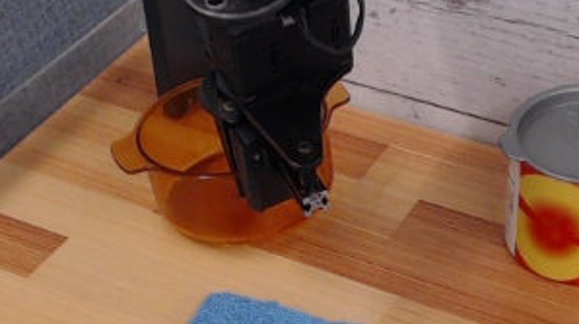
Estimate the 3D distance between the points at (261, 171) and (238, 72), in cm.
4.4
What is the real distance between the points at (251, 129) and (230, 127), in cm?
3.2
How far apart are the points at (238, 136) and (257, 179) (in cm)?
1.8
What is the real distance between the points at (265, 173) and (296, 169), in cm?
2.1
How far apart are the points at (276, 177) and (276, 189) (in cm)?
0.7
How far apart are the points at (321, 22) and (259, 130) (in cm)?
4.8
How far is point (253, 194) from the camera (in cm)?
46.6
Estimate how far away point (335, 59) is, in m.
0.437
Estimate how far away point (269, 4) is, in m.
0.396
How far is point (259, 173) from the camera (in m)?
0.451
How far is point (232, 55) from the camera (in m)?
0.414
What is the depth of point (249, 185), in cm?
46.4
